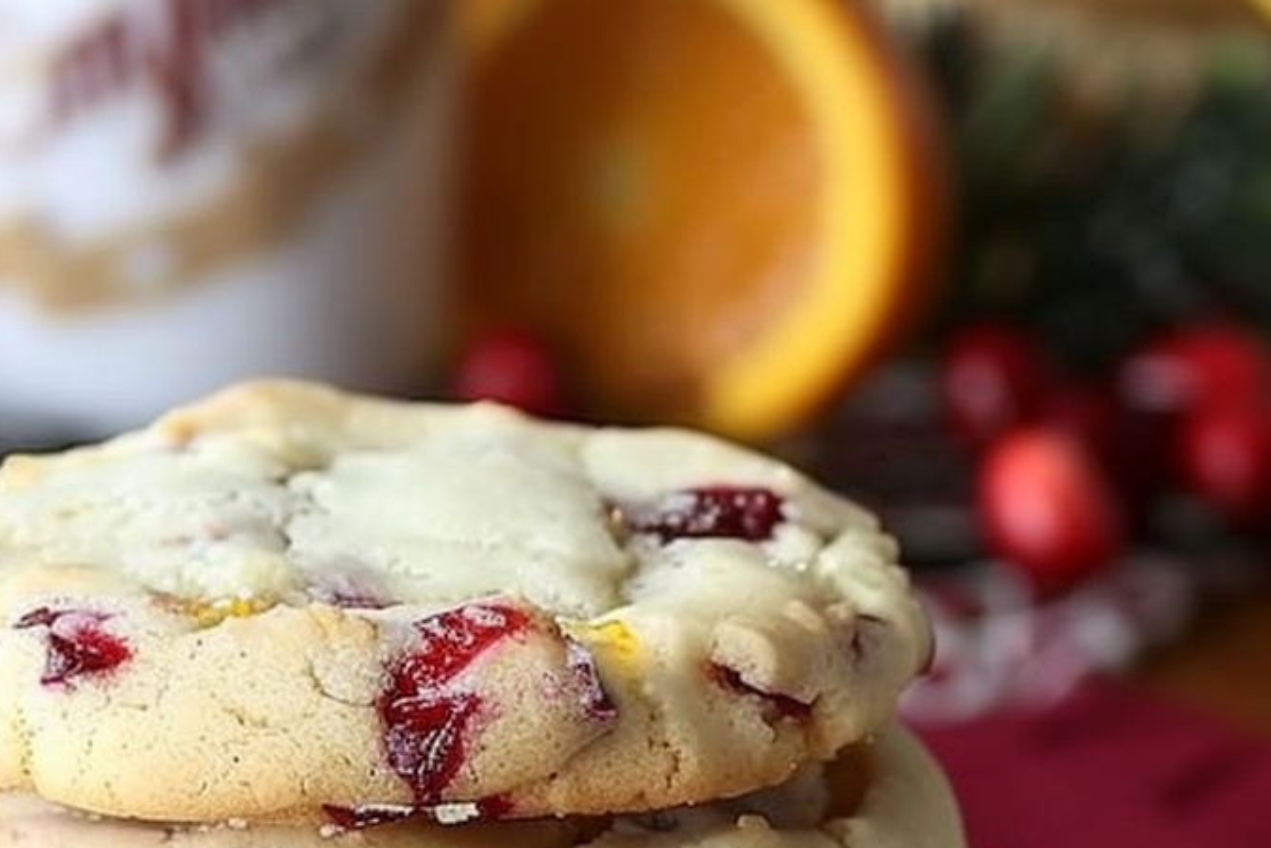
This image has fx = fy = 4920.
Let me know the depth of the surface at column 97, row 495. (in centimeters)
Somewhere near 32.8 centimeters.

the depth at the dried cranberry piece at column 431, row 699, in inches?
11.7 inches, roughly.

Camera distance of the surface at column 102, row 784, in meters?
Close to 0.299 meters.

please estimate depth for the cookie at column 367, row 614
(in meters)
The depth is 0.304 meters.

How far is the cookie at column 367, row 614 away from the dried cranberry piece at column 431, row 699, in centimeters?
1.0 centimeters or so.

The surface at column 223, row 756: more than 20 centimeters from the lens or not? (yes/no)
yes

